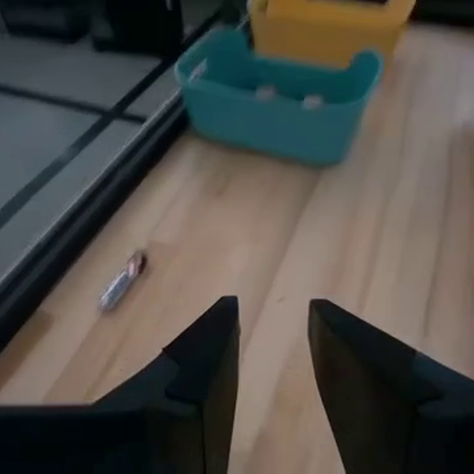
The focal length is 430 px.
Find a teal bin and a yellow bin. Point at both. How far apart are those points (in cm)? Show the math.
Teal bin: at (278, 107), depth ≈ 30.7 cm
Yellow bin: at (316, 32), depth ≈ 39.5 cm
Gap in the image plane ≈ 10.8 cm
Depth gap = 39.5 − 30.7 = 8.8 cm
Straight-line distance = √(gap in the image plane² + depth gap²) = √(10.8² + 8.8²) = 13.9 cm
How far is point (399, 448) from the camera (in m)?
0.06
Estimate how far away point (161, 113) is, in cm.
37.1
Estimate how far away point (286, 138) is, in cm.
32.8
